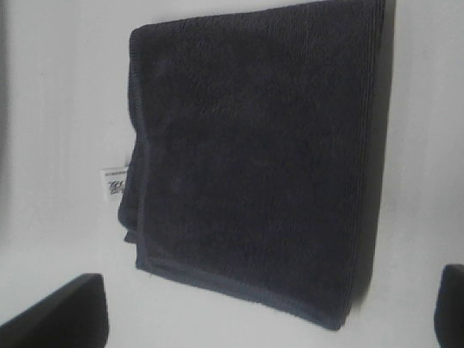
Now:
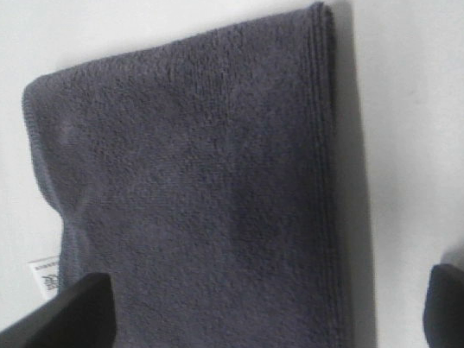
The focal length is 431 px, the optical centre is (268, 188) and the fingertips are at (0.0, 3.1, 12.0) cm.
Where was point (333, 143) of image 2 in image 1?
[377, 74]
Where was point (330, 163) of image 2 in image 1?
[374, 86]
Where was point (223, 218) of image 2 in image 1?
[290, 126]
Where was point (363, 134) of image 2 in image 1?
[392, 74]
